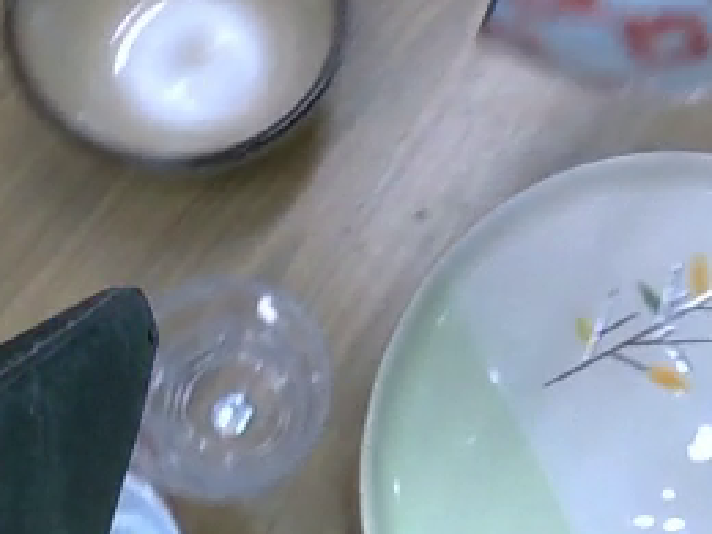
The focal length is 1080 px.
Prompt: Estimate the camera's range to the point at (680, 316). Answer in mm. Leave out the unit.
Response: 353

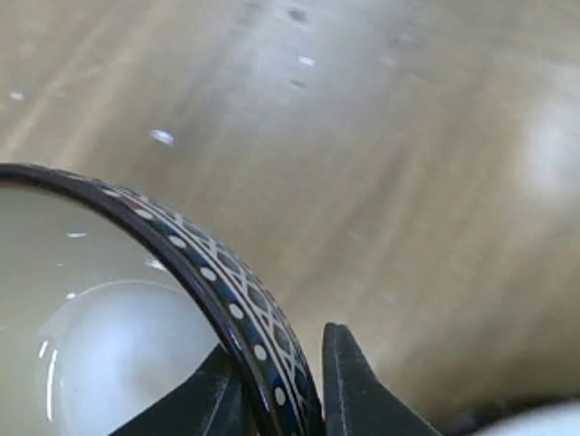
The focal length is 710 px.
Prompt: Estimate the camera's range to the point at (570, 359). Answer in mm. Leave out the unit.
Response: 305

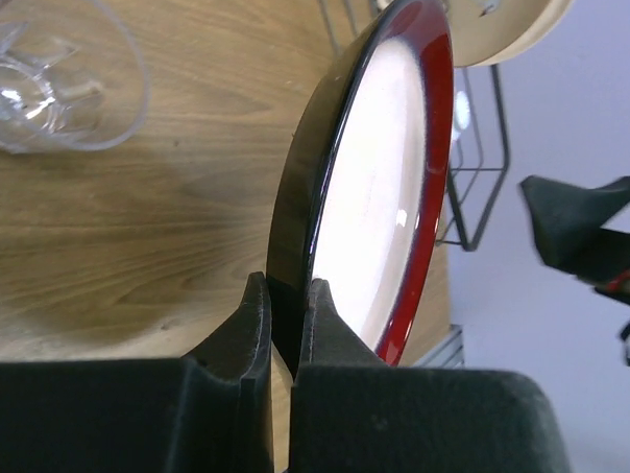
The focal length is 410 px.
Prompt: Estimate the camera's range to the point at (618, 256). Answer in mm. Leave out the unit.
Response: 288

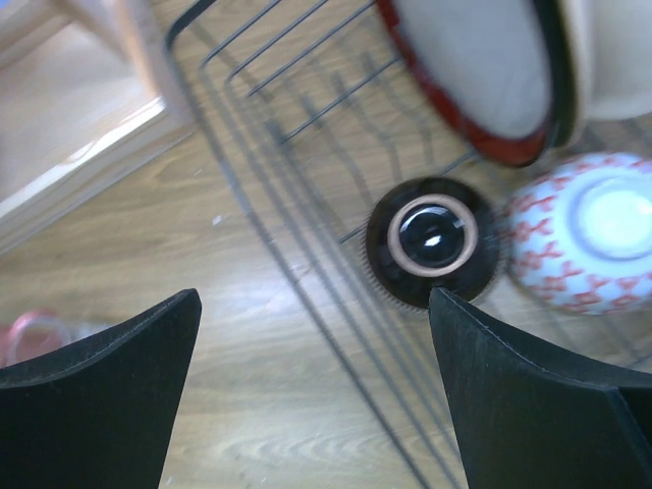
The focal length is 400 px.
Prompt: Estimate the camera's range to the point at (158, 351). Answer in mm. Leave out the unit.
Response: 113

